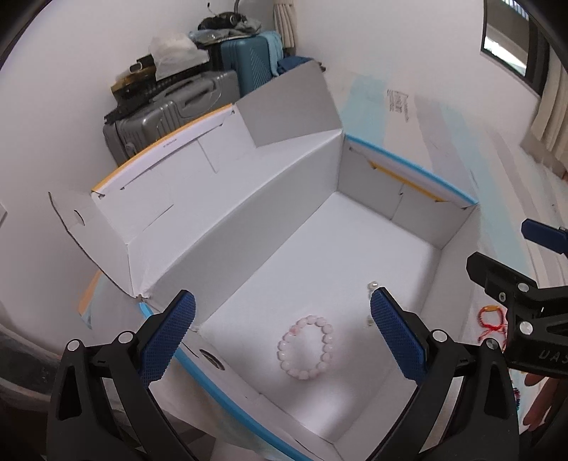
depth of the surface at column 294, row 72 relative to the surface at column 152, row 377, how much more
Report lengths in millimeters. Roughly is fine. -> 221 millimetres
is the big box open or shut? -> it's open, with its lid flipped back.
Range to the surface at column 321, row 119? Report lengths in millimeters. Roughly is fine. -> 308 millimetres
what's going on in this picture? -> a black gripper is held over a big white box with a pink beaded ring and another small item inside, on a striped surface with suitcases in the background.
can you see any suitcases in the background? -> yes, there are suitcases near the wall at the back.
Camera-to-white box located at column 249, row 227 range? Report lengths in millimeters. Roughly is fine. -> 237 millimetres
